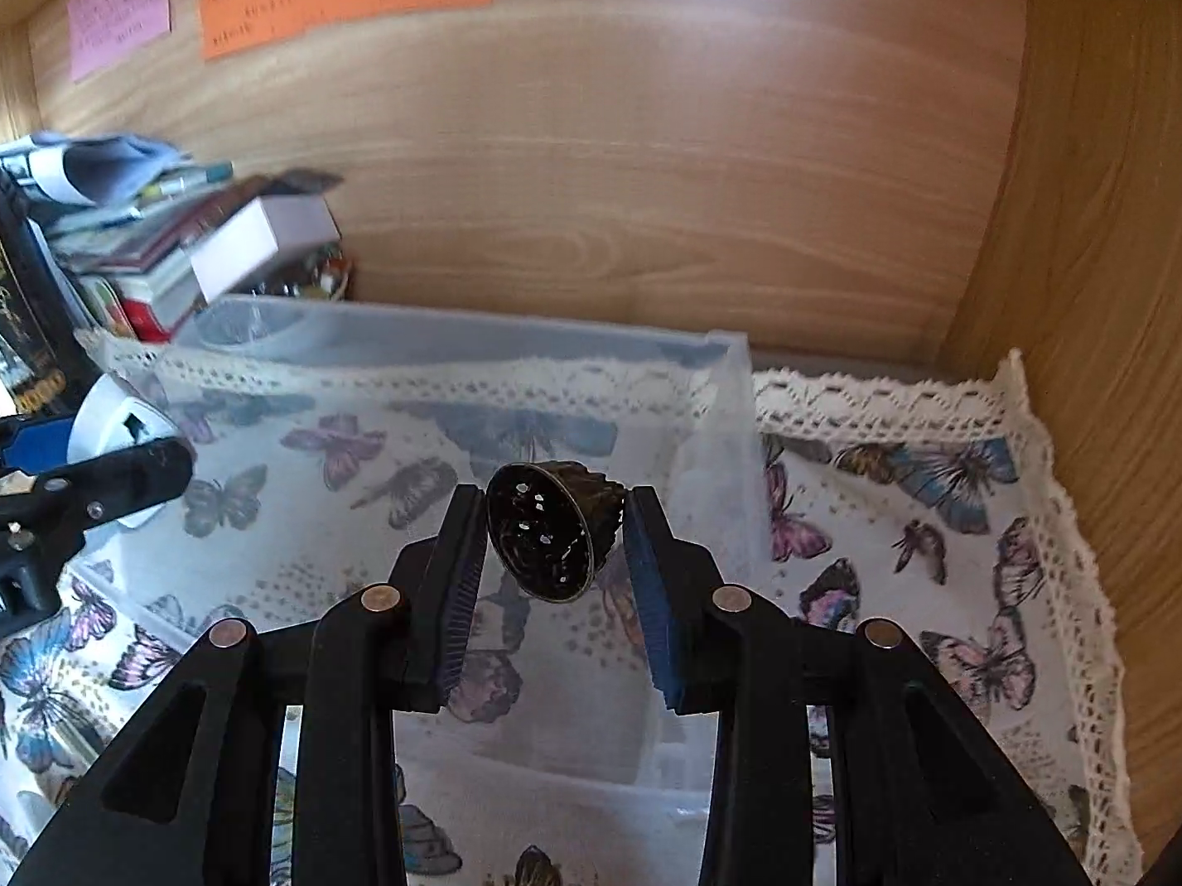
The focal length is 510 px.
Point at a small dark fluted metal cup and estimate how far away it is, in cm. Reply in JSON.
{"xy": [552, 531], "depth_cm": 11.3}
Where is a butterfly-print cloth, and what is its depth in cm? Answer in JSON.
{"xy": [938, 493], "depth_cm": 20.4}
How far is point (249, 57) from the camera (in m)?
0.24
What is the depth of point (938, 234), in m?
0.24
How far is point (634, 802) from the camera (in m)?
0.12
